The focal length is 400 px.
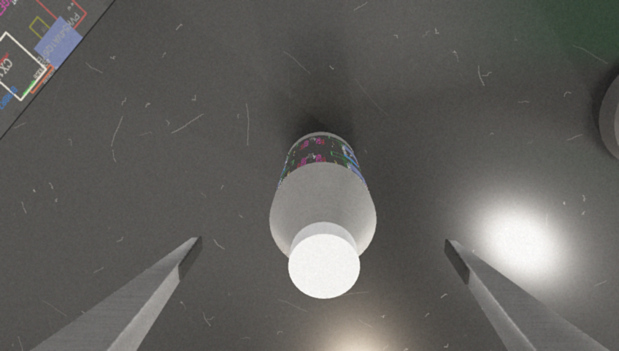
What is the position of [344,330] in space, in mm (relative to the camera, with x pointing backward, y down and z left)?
(-371, 143, -33)

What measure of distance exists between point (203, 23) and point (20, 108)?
0.875 metres

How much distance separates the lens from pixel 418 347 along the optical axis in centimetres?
37.4

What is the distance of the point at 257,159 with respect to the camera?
328 millimetres

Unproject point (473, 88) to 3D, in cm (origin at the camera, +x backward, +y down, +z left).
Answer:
(-30.9, -6.7, -12.6)

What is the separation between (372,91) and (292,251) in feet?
0.596

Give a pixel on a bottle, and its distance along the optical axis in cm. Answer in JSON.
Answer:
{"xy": [322, 215], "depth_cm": 18.6}

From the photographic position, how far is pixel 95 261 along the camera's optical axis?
356 millimetres

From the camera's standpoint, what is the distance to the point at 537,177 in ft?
1.074

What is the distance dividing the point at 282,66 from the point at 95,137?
0.162 meters

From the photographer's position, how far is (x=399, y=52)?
30.3 cm

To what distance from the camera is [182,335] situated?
376mm

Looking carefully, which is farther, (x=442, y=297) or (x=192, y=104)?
(x=442, y=297)

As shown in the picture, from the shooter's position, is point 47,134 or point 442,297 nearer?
point 47,134

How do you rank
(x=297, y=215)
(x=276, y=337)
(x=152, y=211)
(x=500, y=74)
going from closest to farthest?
(x=297, y=215)
(x=500, y=74)
(x=152, y=211)
(x=276, y=337)

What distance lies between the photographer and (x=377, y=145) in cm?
32.3

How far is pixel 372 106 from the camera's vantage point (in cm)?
31.5

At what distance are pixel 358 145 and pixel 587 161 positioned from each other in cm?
18.5
